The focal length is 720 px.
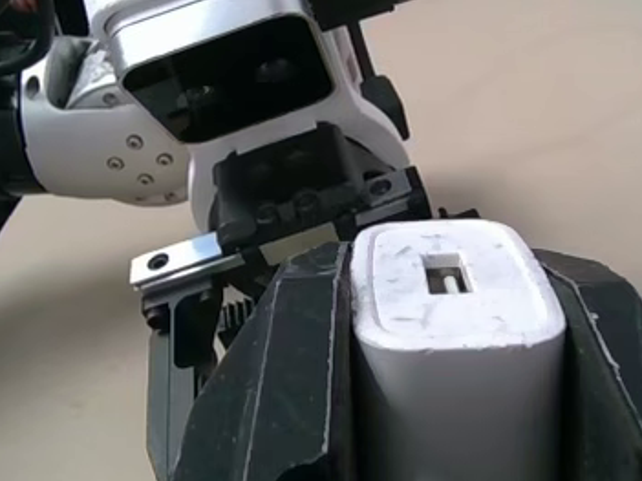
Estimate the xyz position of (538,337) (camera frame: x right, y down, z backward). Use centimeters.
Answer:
(2.1, 0.9, -6.8)

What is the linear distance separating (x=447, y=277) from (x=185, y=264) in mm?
106

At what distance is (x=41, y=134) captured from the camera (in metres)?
0.275

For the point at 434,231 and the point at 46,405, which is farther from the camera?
the point at 46,405

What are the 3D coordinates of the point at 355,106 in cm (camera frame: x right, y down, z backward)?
(0.9, -3.5, -18.5)

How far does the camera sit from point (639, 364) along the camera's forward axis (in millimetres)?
64

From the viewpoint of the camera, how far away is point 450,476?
73 millimetres

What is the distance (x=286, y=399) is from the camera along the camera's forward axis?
6.3 centimetres

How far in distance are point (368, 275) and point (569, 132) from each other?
279mm

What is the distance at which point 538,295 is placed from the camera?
0.245 feet

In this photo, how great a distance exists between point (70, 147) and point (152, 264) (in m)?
0.115

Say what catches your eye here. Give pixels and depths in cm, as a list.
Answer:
- white charger (454, 355): 6.8 cm

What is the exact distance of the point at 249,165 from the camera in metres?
0.179

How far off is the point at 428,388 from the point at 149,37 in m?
0.100

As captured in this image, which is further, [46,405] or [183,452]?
[46,405]

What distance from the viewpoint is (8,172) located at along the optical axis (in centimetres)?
28.5

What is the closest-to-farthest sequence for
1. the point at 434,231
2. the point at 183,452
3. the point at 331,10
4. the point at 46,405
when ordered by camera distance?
the point at 183,452 → the point at 434,231 → the point at 331,10 → the point at 46,405

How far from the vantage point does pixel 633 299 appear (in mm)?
73
